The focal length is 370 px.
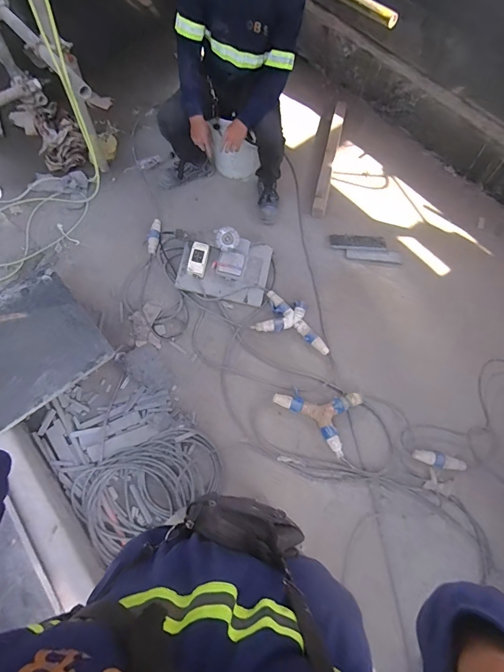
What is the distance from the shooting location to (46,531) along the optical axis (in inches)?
43.46

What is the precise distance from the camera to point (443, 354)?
1.594 meters

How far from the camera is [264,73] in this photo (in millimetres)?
1502

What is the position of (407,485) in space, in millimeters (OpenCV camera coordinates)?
(574, 550, 1359)

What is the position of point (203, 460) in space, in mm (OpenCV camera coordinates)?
(-182, 468, 1383)

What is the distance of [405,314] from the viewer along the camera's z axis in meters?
1.671

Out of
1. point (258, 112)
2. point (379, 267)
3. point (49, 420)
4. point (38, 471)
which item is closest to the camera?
point (38, 471)

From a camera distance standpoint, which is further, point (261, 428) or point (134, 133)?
point (134, 133)

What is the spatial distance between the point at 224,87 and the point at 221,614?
5.945 ft

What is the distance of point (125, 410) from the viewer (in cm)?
145.8

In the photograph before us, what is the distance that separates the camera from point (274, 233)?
1778 millimetres

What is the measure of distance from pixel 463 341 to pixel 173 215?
4.897 feet

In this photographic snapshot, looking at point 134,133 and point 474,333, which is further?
point 134,133

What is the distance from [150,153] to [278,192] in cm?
73.2

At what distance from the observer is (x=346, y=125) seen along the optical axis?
7.214ft

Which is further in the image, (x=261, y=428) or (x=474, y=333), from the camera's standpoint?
(x=474, y=333)

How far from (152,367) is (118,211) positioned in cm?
86.9

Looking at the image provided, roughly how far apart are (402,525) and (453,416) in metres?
0.493

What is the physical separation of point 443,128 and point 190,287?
1.632m

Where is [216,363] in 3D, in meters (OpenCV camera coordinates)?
(-0.151, 0.115, 1.563)

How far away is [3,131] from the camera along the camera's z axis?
2.040 meters

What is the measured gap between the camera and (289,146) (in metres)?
2.084

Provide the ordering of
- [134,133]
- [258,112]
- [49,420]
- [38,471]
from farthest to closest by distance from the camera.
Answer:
[134,133], [258,112], [49,420], [38,471]
